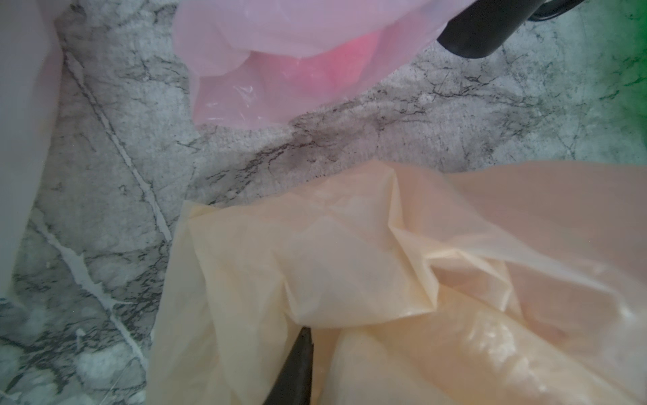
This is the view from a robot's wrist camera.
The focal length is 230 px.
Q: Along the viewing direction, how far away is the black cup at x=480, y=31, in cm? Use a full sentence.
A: Seen from the camera, the black cup at x=480, y=31 lies at a depth of 17.6 cm.
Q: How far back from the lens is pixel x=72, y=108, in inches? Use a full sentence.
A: Pixel x=72, y=108 is at a depth of 5.5 in.
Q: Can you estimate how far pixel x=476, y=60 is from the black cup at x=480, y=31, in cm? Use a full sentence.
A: The vector from the black cup at x=480, y=31 to pixel x=476, y=60 has a length of 2.7 cm.
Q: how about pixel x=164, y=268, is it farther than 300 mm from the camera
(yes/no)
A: No.
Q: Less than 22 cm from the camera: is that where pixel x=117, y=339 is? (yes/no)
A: Yes.
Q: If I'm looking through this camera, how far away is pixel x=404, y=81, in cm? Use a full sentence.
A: In this image, the depth of pixel x=404, y=81 is roughly 18.3 cm.
